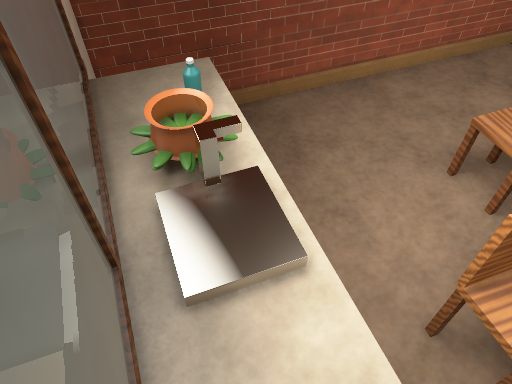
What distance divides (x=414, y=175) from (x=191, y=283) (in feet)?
7.07

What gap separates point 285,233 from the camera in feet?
4.22

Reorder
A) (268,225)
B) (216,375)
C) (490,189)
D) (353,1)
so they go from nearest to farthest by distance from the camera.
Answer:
(216,375) → (268,225) → (490,189) → (353,1)

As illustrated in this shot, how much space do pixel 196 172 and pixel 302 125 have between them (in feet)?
5.92

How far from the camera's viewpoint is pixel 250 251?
123.9cm

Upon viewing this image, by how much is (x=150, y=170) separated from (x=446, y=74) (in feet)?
10.71

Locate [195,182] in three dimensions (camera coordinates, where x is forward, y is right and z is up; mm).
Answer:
(1440, -224, 35)

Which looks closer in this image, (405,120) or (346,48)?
(405,120)

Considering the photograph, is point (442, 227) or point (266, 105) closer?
point (442, 227)

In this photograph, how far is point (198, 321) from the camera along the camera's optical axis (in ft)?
3.76

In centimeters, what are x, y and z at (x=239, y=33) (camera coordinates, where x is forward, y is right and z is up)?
(297.9, -12.6, 121.3)

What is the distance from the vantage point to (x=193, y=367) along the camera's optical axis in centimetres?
106.0

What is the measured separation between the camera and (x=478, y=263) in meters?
1.55

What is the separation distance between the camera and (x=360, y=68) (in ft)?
11.78

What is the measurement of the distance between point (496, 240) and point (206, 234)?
106.1 cm

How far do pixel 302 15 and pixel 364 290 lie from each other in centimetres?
214.4

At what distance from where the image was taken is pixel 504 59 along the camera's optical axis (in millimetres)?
3893

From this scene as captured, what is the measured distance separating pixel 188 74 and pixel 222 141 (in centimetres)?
41.8

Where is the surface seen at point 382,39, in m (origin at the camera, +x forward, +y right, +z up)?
(3.523, 1.145, 1.380)

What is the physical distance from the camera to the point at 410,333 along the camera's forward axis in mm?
2036

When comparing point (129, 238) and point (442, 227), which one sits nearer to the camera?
point (129, 238)

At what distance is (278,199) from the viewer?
1464 mm

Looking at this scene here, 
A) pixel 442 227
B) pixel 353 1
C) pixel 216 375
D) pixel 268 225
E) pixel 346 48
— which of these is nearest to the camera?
pixel 216 375
